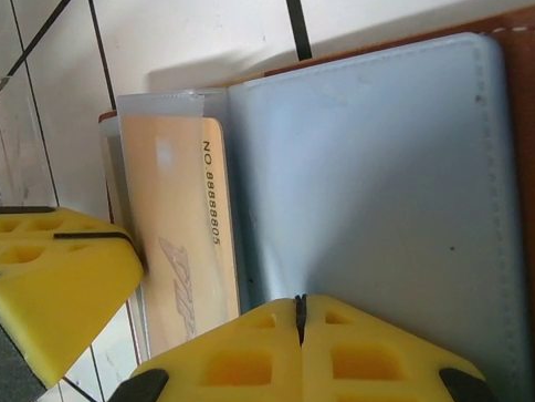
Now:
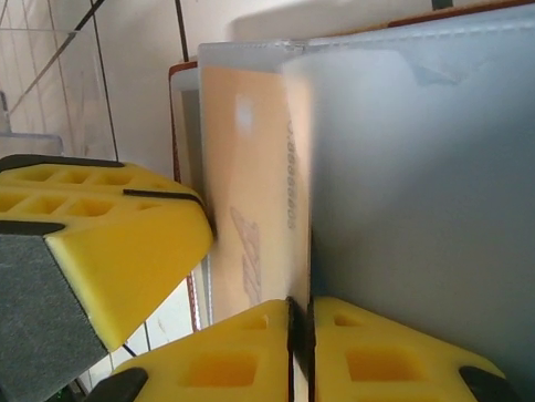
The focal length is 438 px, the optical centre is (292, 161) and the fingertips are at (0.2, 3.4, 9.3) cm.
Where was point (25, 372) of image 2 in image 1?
out of view
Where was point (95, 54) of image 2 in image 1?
[29, 98]
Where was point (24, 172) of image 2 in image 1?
out of view
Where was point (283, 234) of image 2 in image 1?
[209, 251]
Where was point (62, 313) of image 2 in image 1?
out of view
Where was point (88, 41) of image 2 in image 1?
[22, 85]
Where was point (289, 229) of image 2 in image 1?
[214, 245]
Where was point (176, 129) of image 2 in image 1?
[106, 170]
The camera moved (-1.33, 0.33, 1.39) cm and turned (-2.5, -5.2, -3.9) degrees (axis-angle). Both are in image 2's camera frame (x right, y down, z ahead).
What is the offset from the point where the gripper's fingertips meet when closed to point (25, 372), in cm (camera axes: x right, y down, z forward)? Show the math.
In image 1: out of view, so can't triangulate
Estimated depth: about 10.9 cm
Right of the camera = (x - centre x) * depth / focal length = (25 - 292) * 10.9 / 438 = -6.6 cm
Down from the camera = (y - centre y) * depth / focal length = (372 - 161) * 10.9 / 438 = 5.3 cm
From the fingertips = (right, down, depth) - fingertips = (-6.6, 5.3, 10.9) - (0.2, 3.4, 9.3) = (-6.8, 1.9, 1.6) cm
Between the fingers? no
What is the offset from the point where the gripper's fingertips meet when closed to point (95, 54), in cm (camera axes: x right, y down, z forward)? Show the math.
In image 1: (29, 98)
Lens distortion: small
Without the rotation = (29, 98) rotated by (2.5, 5.2, 3.9) degrees = (84, 66)
Parallax in y = 66 - 54 = 12 px
Pixels from centre = 66 - 161 = -95 px
Depth = (focal length * move down - pixels from centre * move ahead) / parallax = (438 * 0.33 - (-95) * 1.39) / 12 = (144.54 - (-132.05)) / 12 = 276.59 / 12 = 23.0 cm
Right of the camera = (x - centre x) * depth / focal length = (95 - 292) * 23.0 / 438 = -10.3 cm
Down from the camera = (y - centre y) * depth / focal length = (54 - 161) * 23.0 / 438 = -5.6 cm
From the fingertips = (right, down, depth) - fingertips = (-10.3, -5.6, 23.0) - (0.2, 3.4, 9.3) = (-10.5, -9.0, 13.7) cm
Between the fingers? no
